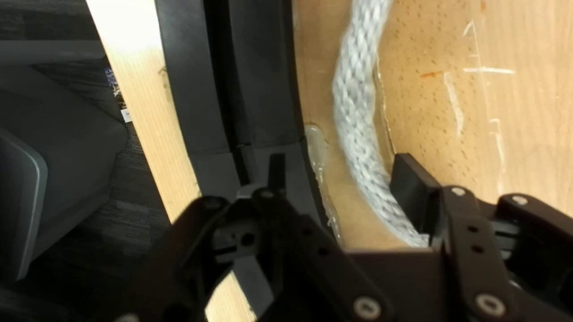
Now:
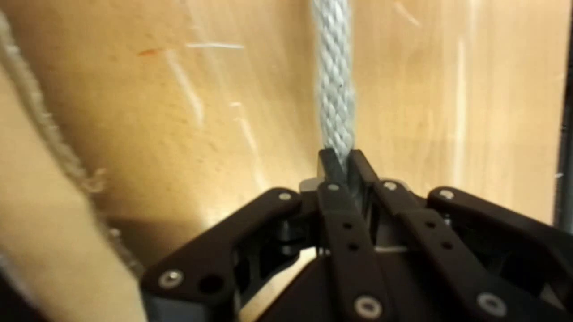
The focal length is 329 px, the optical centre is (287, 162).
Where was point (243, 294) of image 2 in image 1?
on the gripper
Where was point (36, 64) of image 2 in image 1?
hidden
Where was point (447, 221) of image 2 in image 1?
on the gripper
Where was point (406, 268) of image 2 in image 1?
on the gripper
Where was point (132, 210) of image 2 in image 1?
hidden
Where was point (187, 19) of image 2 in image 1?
[469, 49]
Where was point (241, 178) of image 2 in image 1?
[482, 184]
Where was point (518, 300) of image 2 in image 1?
on the gripper
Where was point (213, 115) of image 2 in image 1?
[471, 127]
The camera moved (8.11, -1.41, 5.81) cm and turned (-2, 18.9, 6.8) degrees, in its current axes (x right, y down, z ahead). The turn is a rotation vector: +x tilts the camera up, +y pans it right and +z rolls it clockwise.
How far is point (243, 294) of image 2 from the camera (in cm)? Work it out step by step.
Match in image 1: it moves with the camera, so can't triangulate
Depth by eye ≈ 8.8 cm
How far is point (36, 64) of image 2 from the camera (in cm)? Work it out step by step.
Match in image 1: hidden, so can't triangulate
Depth by eye ≈ 16.2 cm
